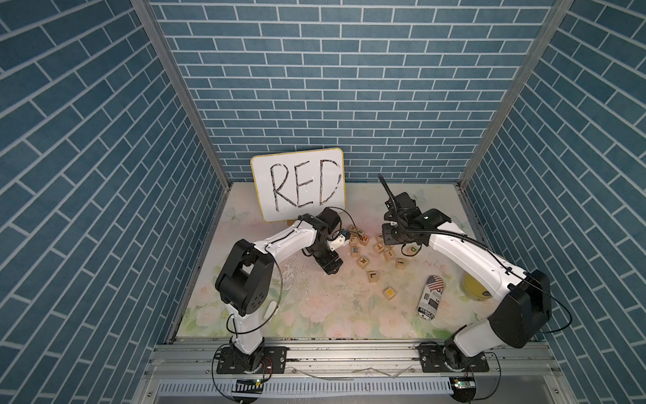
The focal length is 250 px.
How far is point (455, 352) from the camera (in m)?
0.659
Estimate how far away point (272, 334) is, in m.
0.803
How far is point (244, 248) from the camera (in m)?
0.504
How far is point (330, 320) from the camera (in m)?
0.832
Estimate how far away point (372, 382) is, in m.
0.721
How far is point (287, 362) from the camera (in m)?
0.756
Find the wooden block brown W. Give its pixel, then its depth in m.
(363, 261), 0.937 m
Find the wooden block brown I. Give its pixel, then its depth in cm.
(389, 255), 96.0 cm
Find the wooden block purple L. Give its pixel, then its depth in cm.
(373, 276), 89.7 cm
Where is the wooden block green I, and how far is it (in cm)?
(400, 262), 93.7 cm
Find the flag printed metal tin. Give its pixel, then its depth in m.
(434, 286), 0.876 m
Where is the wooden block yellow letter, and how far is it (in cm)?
(389, 293), 85.8 cm
